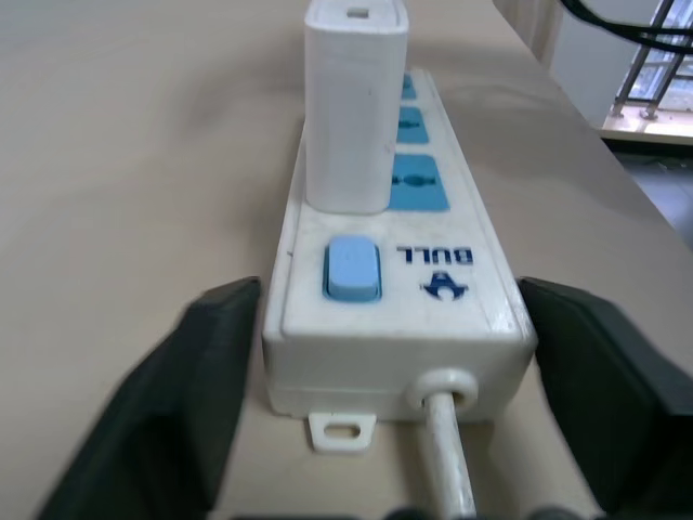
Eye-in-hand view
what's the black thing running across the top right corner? a black cable
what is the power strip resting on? a beige tabletop
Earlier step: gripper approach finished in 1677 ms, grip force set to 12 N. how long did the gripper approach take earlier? The gripper approach took 1677 ms.
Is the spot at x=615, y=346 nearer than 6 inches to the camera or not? yes
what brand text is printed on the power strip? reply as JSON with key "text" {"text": "BULL"}
